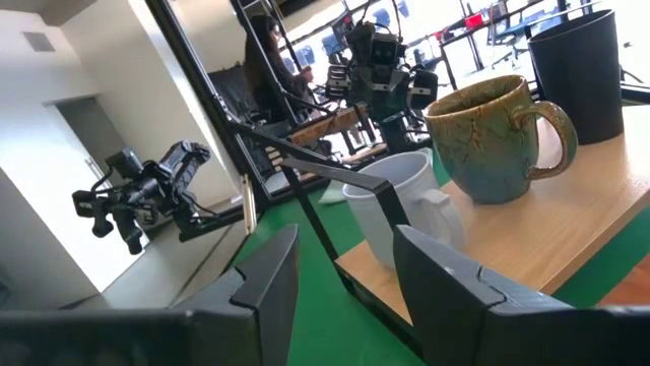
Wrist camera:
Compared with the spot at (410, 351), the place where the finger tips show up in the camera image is higher.
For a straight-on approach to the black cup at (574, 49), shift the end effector 24.8 centimetres right and 6.8 centimetres up.
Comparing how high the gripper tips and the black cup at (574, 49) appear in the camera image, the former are lower.
